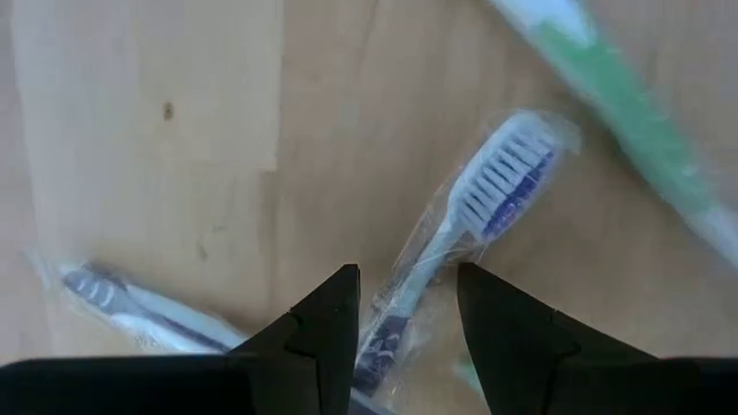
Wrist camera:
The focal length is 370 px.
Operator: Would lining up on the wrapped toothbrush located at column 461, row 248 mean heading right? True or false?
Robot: true
